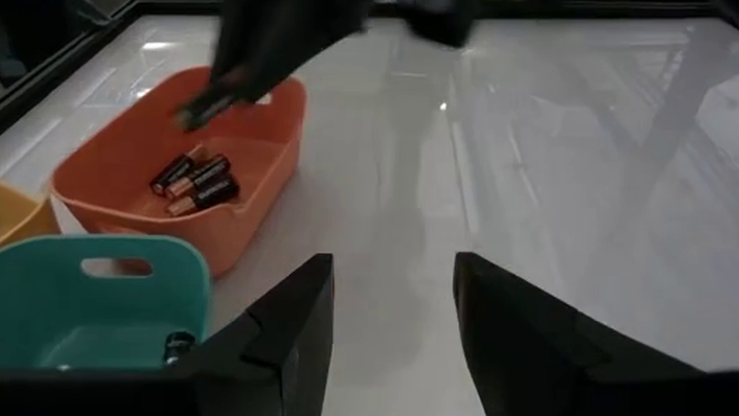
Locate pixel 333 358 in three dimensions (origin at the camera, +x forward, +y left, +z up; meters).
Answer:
(0.228, 0.018, -0.075)

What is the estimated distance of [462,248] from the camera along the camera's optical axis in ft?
0.939

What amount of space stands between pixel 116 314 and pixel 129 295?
0.056ft

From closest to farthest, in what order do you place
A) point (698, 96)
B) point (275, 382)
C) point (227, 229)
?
point (275, 382)
point (227, 229)
point (698, 96)

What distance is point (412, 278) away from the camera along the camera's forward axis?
0.879 feet

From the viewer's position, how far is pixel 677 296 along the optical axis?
0.263 m

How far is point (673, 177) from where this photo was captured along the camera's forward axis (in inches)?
13.48

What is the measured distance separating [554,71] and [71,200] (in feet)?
1.439

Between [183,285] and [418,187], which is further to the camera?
[418,187]

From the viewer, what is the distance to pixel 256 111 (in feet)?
1.179

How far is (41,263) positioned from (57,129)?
0.746ft

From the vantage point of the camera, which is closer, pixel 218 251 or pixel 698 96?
pixel 218 251

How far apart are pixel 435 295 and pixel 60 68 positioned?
1.427 feet

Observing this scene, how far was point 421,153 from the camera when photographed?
0.358m

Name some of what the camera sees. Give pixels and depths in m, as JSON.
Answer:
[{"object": "teal bin", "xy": [64, 306], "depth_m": 0.212}]

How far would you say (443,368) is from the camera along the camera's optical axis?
0.743 ft

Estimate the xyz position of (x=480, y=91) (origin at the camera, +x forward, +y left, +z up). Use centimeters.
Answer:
(43.4, -10.4, 11.0)

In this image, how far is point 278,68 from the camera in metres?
0.228
